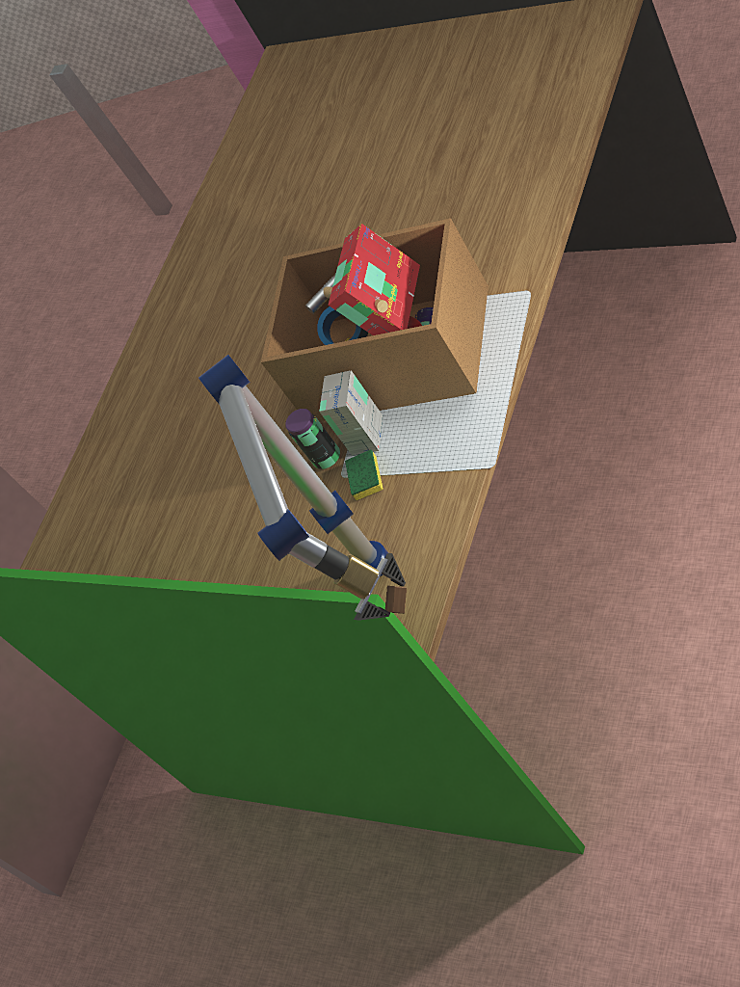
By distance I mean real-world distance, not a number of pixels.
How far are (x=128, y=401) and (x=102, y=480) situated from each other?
0.753 ft

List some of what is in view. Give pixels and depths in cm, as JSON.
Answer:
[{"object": "block", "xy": [395, 600], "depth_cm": 252.3}, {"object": "box", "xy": [351, 413], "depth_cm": 311.1}]

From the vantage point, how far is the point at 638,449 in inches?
161.37

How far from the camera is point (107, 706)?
144.32 inches

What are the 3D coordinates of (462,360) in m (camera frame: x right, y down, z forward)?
(0.192, -0.275, 3.138)

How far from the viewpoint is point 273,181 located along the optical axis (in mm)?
3902

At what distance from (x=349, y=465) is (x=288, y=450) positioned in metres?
0.505

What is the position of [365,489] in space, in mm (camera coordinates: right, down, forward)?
(-9, -9, 3133)

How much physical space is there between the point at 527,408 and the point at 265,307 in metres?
1.021

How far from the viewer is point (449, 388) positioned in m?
3.182

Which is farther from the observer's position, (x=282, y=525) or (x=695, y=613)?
(x=695, y=613)

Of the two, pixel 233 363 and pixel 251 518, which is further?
pixel 251 518

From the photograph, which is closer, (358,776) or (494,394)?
(494,394)

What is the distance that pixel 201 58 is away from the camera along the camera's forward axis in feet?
19.741

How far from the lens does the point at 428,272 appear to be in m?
3.319

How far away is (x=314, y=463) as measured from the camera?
10.612 ft

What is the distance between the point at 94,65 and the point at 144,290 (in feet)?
4.079

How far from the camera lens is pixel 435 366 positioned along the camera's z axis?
312.7cm
